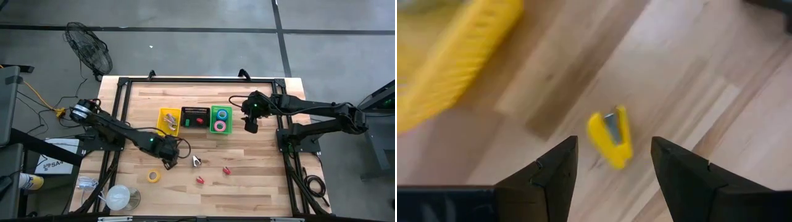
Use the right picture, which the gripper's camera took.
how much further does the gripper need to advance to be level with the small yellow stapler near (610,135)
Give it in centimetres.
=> 3.1cm
